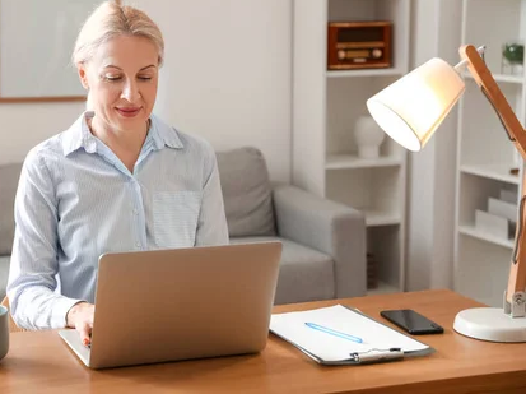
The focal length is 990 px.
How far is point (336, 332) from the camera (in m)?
1.953
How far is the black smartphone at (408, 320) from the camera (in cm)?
202.7
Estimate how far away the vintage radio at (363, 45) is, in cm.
461.3
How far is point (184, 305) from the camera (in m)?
1.752
